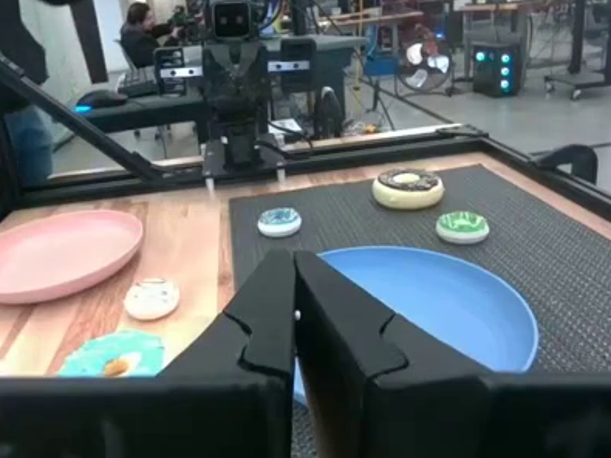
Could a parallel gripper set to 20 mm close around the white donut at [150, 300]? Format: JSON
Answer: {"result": false}
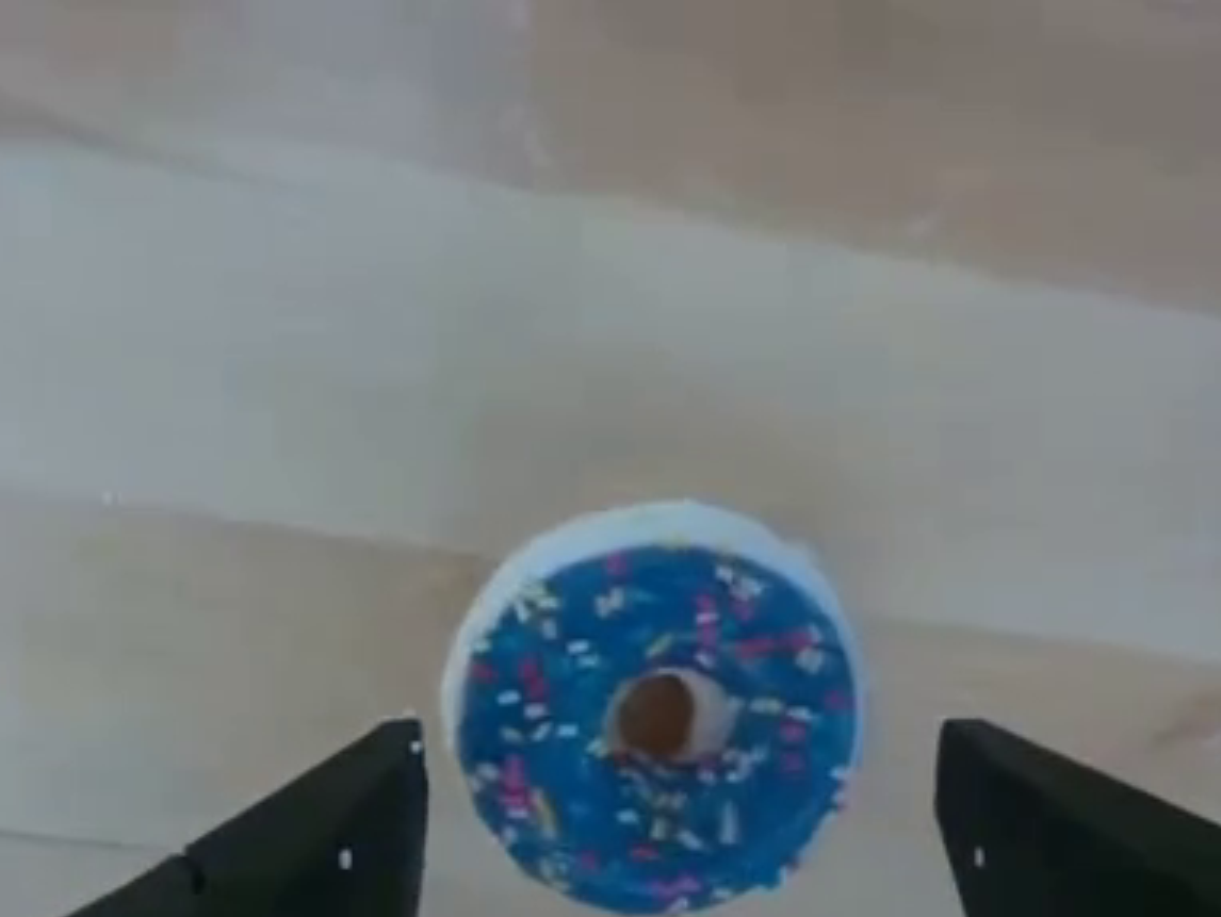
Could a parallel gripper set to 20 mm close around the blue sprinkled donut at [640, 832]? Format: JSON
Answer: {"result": false}
